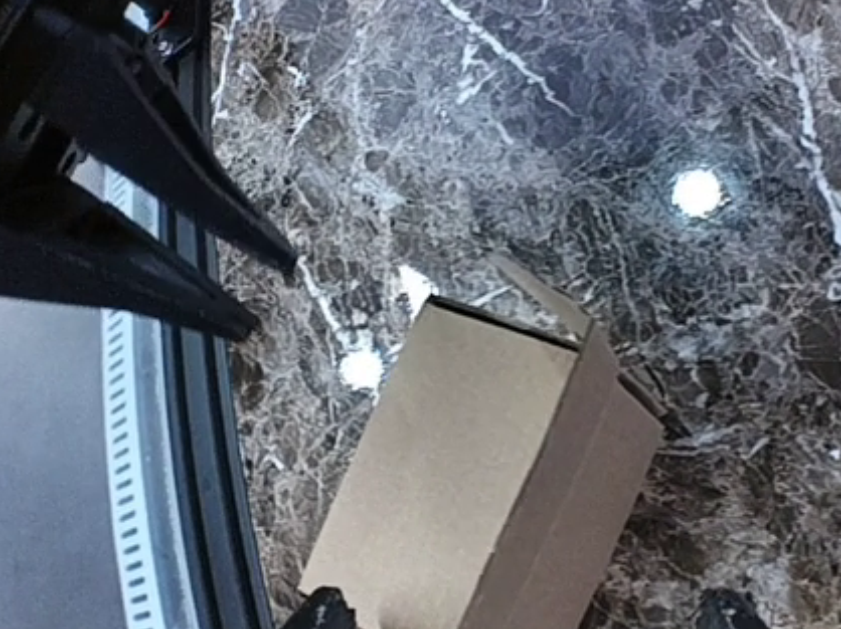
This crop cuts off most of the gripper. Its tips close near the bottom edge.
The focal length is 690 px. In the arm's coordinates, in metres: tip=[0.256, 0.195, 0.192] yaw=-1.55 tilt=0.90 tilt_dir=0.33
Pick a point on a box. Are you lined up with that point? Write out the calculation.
Box: pixel (491, 485)
Spot straight below the gripper: (695, 570)
Offset right in the picture ≈ -0.040 m
Offset up in the picture ≈ 0.029 m
Picture right, in the arm's axes = (cos(yaw), sin(yaw)) = (cos(-1.55), sin(-1.55)) = (0.021, -1.000)
Picture up, in the arm's axes = (-sin(yaw), cos(yaw)) = (1.000, 0.021)
Move = offset right × picture right + offset up × picture up = -0.040 × (0.021, -1.000) + 0.029 × (1.000, 0.021) = (0.028, 0.041) m
New position = tip + move = (0.256, 0.195) + (0.028, 0.041) = (0.284, 0.236) m
Distance to move = √(0.028² + 0.041²) = 0.050 m
Lined up (within 0.02 m)? 0.050 ≥ 0.02, so no
